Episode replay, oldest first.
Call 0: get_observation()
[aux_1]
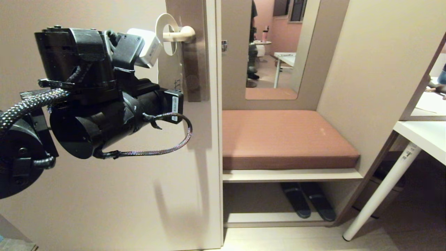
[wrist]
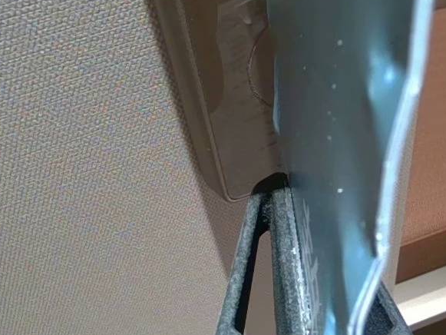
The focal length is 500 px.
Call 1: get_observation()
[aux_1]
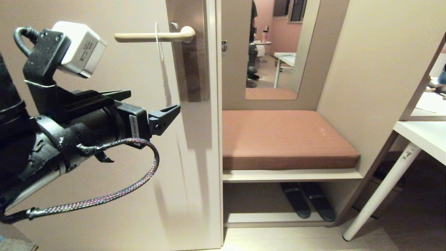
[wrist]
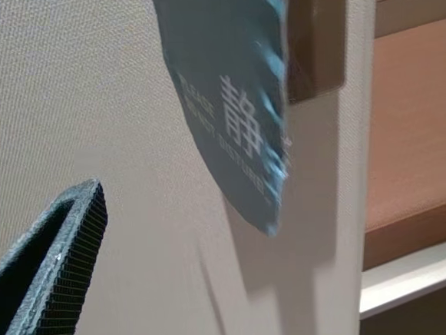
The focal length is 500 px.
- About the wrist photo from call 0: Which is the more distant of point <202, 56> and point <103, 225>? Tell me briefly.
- point <103, 225>
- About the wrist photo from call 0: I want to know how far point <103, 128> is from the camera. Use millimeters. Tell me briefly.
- Depth: 173 millimeters.
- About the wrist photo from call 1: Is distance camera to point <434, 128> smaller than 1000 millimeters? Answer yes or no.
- yes
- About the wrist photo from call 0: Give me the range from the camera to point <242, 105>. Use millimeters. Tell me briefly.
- Point <242, 105> sits about 162 millimeters away.
